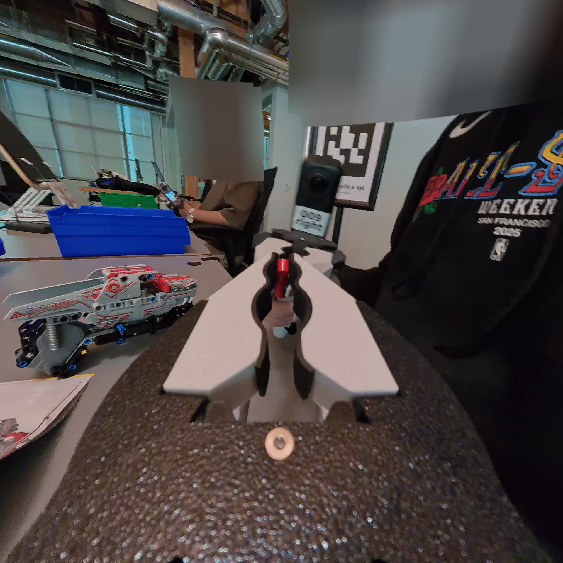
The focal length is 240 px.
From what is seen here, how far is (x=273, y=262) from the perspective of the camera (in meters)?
0.124

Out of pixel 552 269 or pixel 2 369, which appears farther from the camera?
pixel 2 369

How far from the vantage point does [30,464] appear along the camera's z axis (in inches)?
6.17

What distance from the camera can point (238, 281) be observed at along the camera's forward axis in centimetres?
10.8

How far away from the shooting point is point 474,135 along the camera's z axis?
222 millimetres

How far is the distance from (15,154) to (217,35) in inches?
114.92

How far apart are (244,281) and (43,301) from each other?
0.675 feet

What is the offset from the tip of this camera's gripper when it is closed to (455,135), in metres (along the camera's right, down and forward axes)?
(0.183, -0.139, 0.096)

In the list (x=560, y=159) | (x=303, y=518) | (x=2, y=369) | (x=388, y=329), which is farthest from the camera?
(x=2, y=369)

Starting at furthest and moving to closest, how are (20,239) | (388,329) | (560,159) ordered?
(20,239) → (560,159) → (388,329)

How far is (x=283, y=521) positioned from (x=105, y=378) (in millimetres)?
261

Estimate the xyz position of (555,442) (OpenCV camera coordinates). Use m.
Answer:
(0.147, 0.086, 0.126)

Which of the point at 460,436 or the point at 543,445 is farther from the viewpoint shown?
the point at 543,445

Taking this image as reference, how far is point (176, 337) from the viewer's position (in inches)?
3.15

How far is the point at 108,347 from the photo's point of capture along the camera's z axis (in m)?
0.272

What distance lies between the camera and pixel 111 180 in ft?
7.823

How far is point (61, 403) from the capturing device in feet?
0.624

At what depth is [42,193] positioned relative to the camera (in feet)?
3.346

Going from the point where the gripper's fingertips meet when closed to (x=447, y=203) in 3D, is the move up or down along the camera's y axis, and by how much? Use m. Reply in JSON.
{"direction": "up", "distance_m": 0.062}

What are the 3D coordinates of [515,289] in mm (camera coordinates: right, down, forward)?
(156, 5, 157)

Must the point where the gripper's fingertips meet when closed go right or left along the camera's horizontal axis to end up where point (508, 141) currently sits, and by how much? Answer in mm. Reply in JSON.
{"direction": "right", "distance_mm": 182}

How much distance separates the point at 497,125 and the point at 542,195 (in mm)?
89

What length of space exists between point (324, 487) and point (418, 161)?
2.886 m

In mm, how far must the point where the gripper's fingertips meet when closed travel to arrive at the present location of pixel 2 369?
297

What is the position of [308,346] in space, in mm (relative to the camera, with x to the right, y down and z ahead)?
(9, 21, 77)

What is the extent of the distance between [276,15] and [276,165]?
5.649ft

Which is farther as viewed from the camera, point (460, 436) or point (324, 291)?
point (324, 291)
